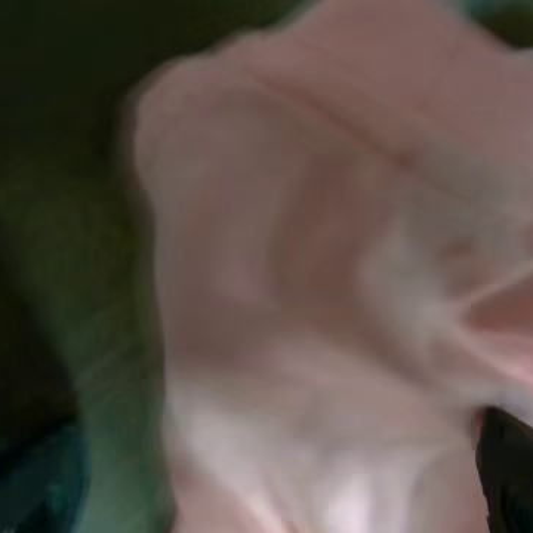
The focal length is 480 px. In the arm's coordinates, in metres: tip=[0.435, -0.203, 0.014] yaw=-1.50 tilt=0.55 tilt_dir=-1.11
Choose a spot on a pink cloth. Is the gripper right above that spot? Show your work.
Pink cloth: pixel (440, 256)
Where the gripper would land: (256, 414)
Gap right in the picture ~ 0.046 m
Gap up in the picture ~ 0.031 m
Picture right, in the arm's axes = (cos(yaw), sin(yaw)) = (cos(-1.50), sin(-1.50)) = (0.071, -0.997)
Picture up, in the arm's axes = (-sin(yaw), cos(yaw)) = (0.997, 0.071)
Move = gap right * picture right + gap up * picture up = 0.046 * (0.071, -0.997) + 0.031 * (0.997, 0.071) = (0.034, -0.044) m
New position = tip + move = (0.435, -0.203) + (0.034, -0.044) = (0.469, -0.247) m
Distance to move = sqrt(0.034**2 + (-0.044)**2) = 0.056 m
Lined up (within 0.02 m)? 0.056 >= 0.02, so no
